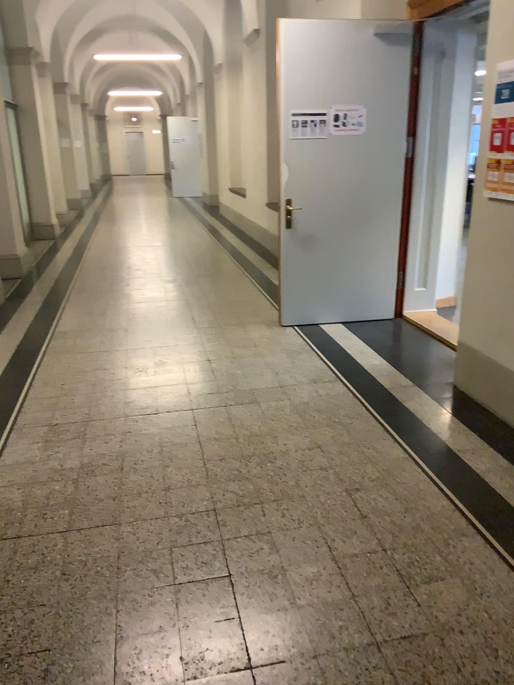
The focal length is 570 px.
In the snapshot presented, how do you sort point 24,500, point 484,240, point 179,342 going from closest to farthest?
point 24,500
point 484,240
point 179,342

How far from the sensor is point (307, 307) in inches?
192

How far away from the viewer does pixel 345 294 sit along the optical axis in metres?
4.88

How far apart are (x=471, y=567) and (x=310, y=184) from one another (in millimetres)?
3226

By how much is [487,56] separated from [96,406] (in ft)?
9.77

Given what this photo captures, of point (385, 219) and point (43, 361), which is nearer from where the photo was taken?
point (43, 361)

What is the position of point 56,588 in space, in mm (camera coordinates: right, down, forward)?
(-708, 899, 2012)

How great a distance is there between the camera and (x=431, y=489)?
255 centimetres

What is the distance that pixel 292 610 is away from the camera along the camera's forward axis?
1.90 meters

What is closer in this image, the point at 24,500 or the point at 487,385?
the point at 24,500

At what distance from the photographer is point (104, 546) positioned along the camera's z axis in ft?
7.29

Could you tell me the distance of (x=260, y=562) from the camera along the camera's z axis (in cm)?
212

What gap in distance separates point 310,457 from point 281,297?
218 cm

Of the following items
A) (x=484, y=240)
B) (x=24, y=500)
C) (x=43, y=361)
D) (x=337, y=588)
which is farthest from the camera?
(x=43, y=361)

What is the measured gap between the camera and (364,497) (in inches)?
98.5

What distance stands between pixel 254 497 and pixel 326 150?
298 centimetres

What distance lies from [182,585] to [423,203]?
12.6 feet

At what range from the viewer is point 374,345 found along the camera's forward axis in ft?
14.4

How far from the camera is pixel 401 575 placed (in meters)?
2.05

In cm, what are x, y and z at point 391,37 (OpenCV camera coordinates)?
(102, -225, 429)

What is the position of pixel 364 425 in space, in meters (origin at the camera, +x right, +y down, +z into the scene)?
(0.60, 0.50, 3.16)

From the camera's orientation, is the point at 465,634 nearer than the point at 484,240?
Yes

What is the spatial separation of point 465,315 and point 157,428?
1968mm
